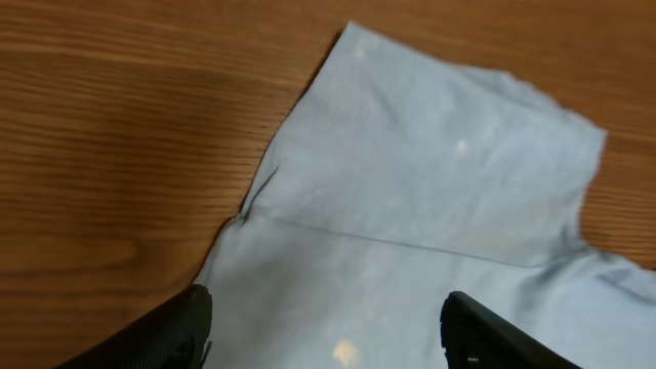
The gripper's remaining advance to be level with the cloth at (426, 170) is 11.9 centimeters.
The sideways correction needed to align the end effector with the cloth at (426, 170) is 6.1 centimeters to the right.
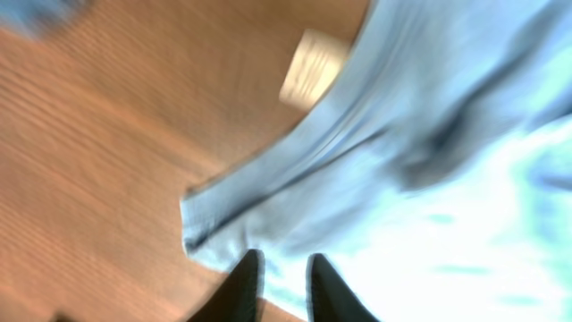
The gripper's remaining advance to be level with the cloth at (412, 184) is 6.2 centimeters.
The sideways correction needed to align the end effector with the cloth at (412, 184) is 6.7 centimeters to the right.
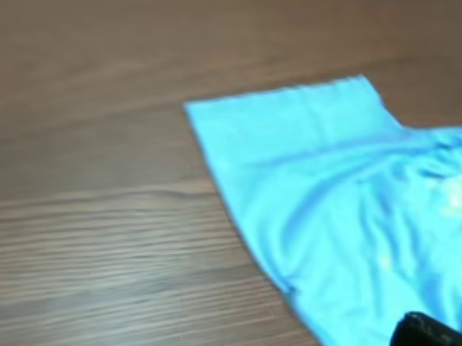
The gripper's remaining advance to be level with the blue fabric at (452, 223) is 27.4 centimeters.
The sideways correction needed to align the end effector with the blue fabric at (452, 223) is 24.7 centimeters to the right.
